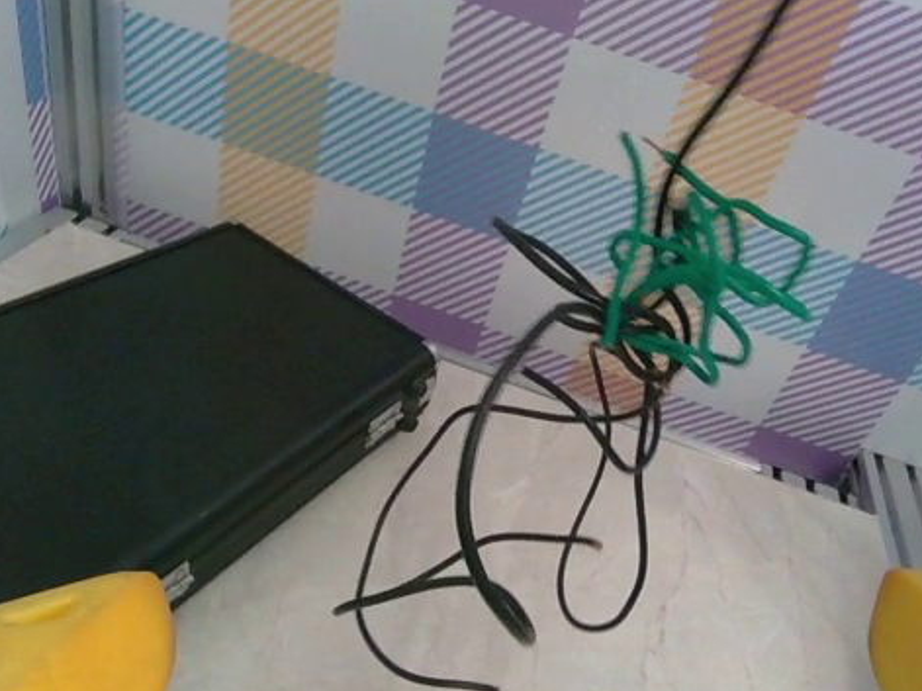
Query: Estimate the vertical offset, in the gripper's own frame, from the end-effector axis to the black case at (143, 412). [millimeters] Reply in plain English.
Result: In the gripper's frame, the vertical correction needed to align with the black case at (143, 412) is 151mm down.
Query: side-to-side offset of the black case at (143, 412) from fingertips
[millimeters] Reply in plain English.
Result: The off-center distance of the black case at (143, 412) from the gripper centerline is 200mm to the left.
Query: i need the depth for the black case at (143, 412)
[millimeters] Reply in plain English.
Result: The camera is separated from the black case at (143, 412) by 413mm.
